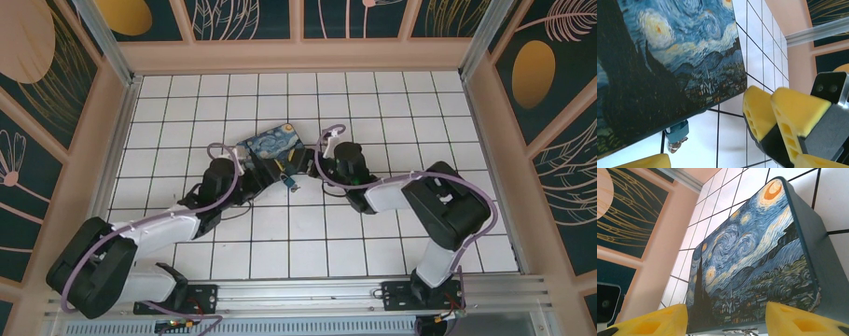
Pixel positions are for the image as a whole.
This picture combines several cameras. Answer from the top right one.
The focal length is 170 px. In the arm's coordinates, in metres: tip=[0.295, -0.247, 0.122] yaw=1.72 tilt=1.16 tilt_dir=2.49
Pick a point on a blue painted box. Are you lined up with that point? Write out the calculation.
Blue painted box: at (668, 54)
Where the gripper would land, going straight down: (628, 153)
Error right in the image ≈ -0.022 m (as if seen from straight overhead; perspective puts the point's pixel right of the landing spot)
Error up in the image ≈ 0.066 m
Image right, in the arm's axes = (cos(yaw), sin(yaw)) = (cos(1.72), sin(1.72)) = (-0.149, 0.989)
Image up, in the arm's axes = (-sin(yaw), cos(yaw)) = (-0.989, -0.149)
Move = error right * image right + error up * image up = -0.022 * (-0.149, 0.989) + 0.066 * (-0.989, -0.149) = (-0.062, -0.032) m
Target = tip + move = (0.295, -0.247) + (-0.062, -0.032) = (0.233, -0.279) m
Length of the move = sqrt((-0.062)^2 + (-0.032)^2) = 0.070 m
Lined up (within 0.02 m)? 0.070 >= 0.02, so no
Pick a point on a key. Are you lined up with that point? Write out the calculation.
Key: at (677, 145)
Where the gripper would land, going straight down: (628, 153)
Error right in the image ≈ 0.052 m
Error up in the image ≈ 0.005 m
Image right, in the arm's axes = (cos(yaw), sin(yaw)) = (cos(1.72), sin(1.72)) = (-0.149, 0.989)
Image up, in the arm's axes = (-sin(yaw), cos(yaw)) = (-0.989, -0.149)
Move = error right * image right + error up * image up = 0.052 * (-0.149, 0.989) + 0.005 * (-0.989, -0.149) = (-0.013, 0.051) m
Target = tip + move = (0.295, -0.247) + (-0.013, 0.051) = (0.282, -0.196) m
Length of the move = sqrt((-0.013)^2 + 0.051^2) = 0.053 m
Lined up (within 0.02 m)? 0.053 >= 0.02, so no
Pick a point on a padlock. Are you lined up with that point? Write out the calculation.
Padlock: at (677, 133)
Where the gripper would land, going straight down: (628, 153)
Error right in the image ≈ 0.036 m
Error up in the image ≈ 0.018 m
Image right, in the arm's axes = (cos(yaw), sin(yaw)) = (cos(1.72), sin(1.72)) = (-0.149, 0.989)
Image up, in the arm's axes = (-sin(yaw), cos(yaw)) = (-0.989, -0.149)
Move = error right * image right + error up * image up = 0.036 * (-0.149, 0.989) + 0.018 * (-0.989, -0.149) = (-0.023, 0.033) m
Target = tip + move = (0.295, -0.247) + (-0.023, 0.033) = (0.272, -0.214) m
Length of the move = sqrt((-0.023)^2 + 0.033^2) = 0.040 m
Lined up (within 0.02 m)? 0.040 >= 0.02, so no
